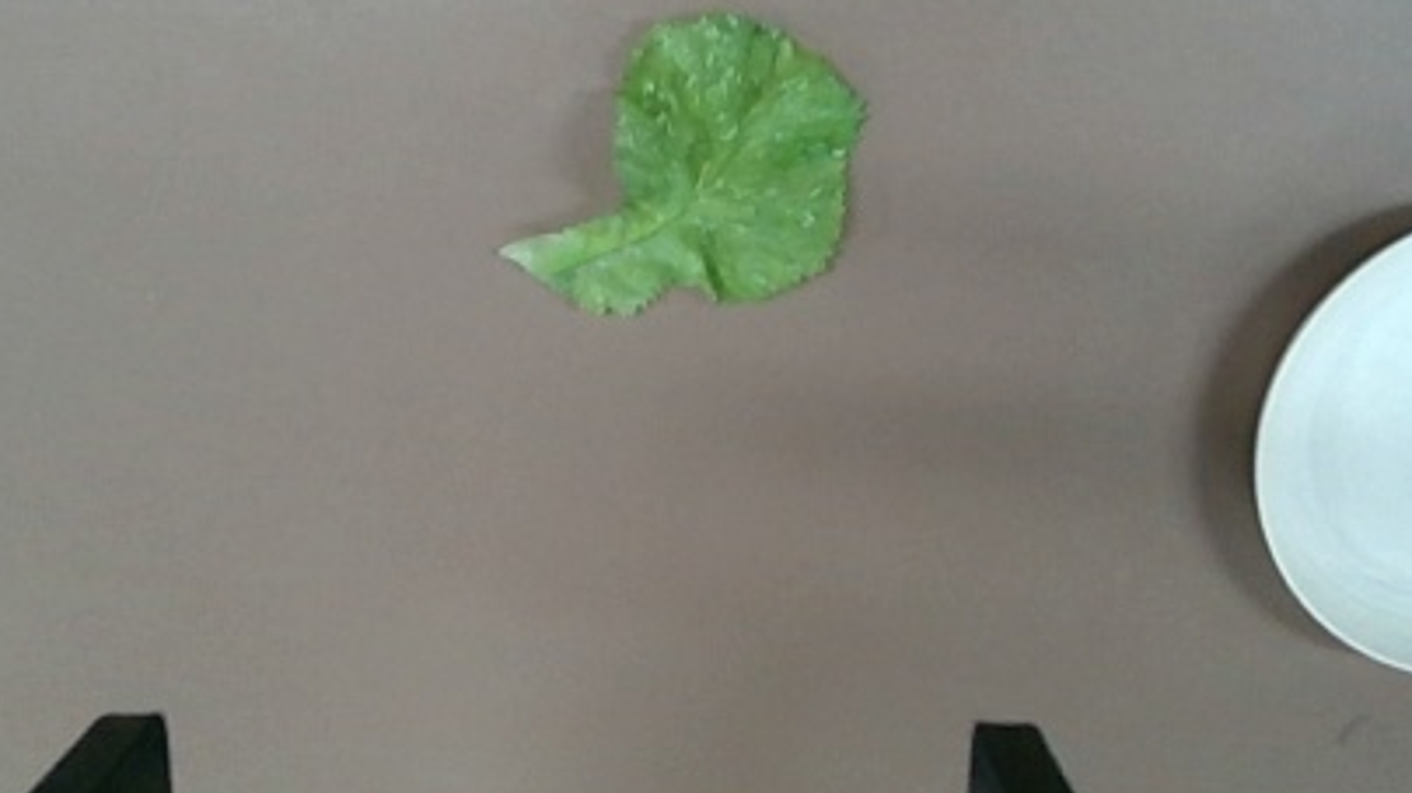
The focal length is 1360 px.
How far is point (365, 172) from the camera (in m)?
0.618
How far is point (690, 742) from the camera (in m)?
0.673
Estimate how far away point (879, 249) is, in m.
0.623
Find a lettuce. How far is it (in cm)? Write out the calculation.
Pixel: (714, 165)
Endpoints: (630, 315), (800, 46)
Size in the image = sqrt((800 - 630)**2 + (315 - 46)**2) = 318 px
Real size ~ 14.4 cm
Depth = focal length * real size / size in the image = 1360 * 14.4 / 318 = 61.6 cm
